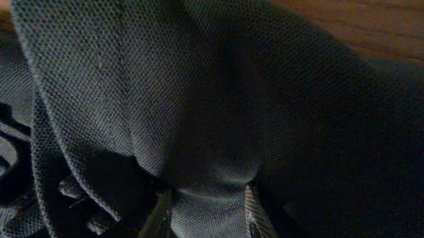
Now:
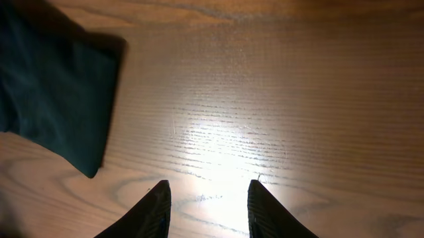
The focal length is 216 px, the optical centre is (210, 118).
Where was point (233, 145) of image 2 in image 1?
out of view
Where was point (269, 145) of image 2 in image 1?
out of view
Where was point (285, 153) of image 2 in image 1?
out of view
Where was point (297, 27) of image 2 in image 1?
out of view
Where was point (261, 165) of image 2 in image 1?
out of view
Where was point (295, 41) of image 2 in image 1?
out of view
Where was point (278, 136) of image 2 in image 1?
out of view
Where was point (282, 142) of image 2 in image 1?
out of view
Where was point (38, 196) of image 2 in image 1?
out of view
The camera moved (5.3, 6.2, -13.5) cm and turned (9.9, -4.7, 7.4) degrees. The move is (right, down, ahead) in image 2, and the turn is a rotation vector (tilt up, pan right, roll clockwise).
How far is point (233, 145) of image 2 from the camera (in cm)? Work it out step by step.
Match in image 1: out of view, so can't triangulate
Depth by eye ≈ 23.5 cm
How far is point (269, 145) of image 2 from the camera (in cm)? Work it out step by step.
Match in image 1: out of view, so can't triangulate
Depth by eye ≈ 22.4 cm
